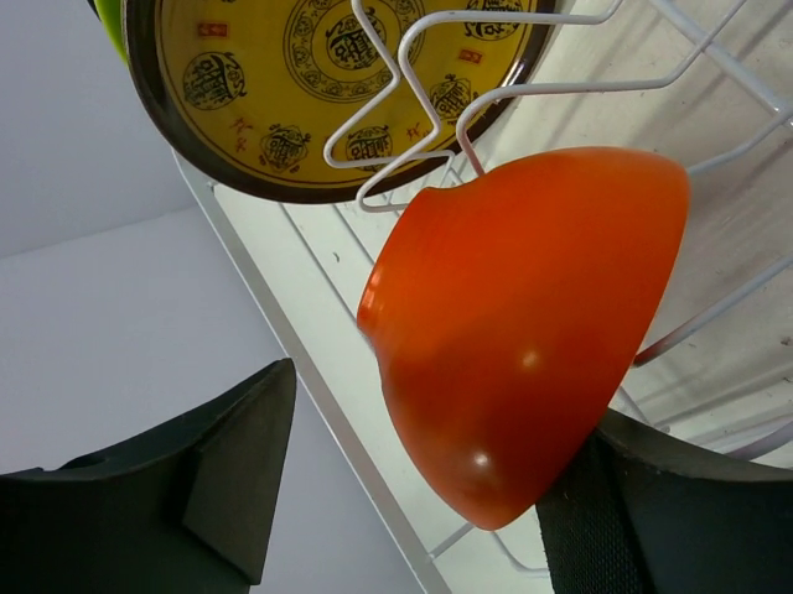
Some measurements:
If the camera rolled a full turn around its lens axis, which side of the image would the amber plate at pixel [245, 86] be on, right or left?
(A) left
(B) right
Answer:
A
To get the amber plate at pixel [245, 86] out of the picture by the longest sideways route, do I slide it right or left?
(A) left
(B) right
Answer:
B
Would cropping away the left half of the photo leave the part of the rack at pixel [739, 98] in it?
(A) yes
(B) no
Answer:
A
